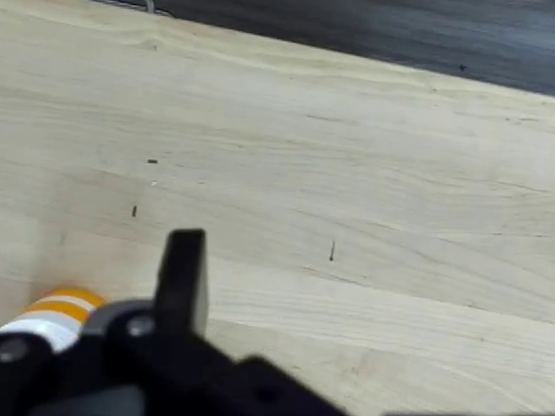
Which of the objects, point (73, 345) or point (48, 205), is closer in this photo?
point (73, 345)

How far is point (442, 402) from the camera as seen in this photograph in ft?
1.675

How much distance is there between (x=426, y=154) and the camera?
488 mm

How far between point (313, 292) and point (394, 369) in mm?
78

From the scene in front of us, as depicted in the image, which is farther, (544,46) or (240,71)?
(544,46)

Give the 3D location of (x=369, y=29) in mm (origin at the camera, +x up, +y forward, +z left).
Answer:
(335, 1357, -171)

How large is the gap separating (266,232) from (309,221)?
30mm

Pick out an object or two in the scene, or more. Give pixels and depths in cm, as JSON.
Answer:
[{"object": "mug", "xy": [51, 318], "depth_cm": 41.9}]

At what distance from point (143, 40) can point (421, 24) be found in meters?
0.981

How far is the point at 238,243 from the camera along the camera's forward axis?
1.618 ft

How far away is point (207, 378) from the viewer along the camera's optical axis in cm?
9.7

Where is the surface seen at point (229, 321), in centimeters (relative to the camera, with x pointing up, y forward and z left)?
(-7.8, 50.0, 3.3)

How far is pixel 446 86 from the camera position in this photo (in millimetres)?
482

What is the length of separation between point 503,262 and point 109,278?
0.877 feet

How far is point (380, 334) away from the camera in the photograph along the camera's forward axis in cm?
50.3

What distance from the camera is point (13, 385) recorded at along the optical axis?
3.93 inches

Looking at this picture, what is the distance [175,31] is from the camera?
0.473 meters

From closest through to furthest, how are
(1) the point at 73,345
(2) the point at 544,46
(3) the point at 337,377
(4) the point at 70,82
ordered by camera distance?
(1) the point at 73,345 < (4) the point at 70,82 < (3) the point at 337,377 < (2) the point at 544,46
